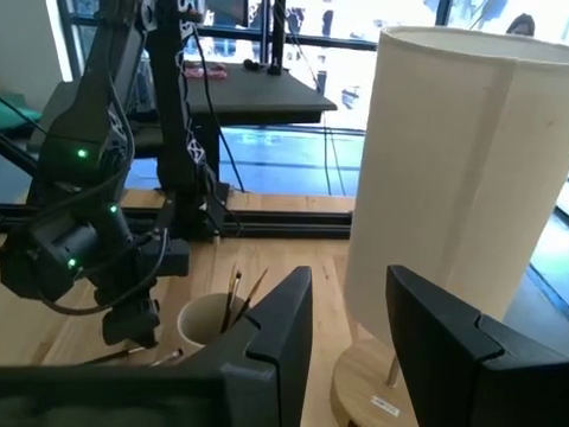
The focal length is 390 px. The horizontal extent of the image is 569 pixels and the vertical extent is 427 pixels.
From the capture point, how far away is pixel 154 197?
0.864 m

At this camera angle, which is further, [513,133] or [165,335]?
[165,335]

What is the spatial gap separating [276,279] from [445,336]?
59.6cm

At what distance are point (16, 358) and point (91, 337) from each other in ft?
0.271

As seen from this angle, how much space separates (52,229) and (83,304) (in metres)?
0.250

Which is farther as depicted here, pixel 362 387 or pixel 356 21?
pixel 356 21

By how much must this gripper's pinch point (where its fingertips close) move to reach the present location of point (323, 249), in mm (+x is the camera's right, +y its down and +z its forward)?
(55, 51, 626)

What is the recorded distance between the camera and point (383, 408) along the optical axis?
419 mm

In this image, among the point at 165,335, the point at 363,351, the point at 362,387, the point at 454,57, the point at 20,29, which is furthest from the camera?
the point at 20,29

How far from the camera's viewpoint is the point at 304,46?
11.023ft

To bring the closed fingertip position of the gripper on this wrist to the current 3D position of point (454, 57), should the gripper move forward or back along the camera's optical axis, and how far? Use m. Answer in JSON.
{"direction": "forward", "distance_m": 0.094}

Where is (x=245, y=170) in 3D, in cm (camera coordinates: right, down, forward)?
(-28.5, -33.3, 297.7)

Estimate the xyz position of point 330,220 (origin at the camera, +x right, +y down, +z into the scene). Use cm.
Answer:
(9.9, 1.3, 80.8)

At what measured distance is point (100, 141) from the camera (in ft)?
1.320

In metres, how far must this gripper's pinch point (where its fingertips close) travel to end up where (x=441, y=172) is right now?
0.155

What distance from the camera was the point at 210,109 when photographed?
0.998 m

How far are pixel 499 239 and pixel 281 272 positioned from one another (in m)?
0.457

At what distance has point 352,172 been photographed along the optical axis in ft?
10.207

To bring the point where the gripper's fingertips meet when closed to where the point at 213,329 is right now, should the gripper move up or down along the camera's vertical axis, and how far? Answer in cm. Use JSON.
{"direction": "down", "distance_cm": 11.9}

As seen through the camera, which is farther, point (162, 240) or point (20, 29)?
point (20, 29)

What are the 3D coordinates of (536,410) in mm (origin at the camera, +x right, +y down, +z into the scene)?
(30, 23, 42)

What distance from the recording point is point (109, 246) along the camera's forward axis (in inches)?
16.91

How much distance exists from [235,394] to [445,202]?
0.763 ft

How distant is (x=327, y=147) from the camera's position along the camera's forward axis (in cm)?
354.4

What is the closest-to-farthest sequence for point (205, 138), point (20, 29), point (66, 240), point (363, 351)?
point (66, 240) < point (363, 351) < point (205, 138) < point (20, 29)

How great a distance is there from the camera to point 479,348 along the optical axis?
58 mm

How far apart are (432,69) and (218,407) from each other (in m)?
0.223
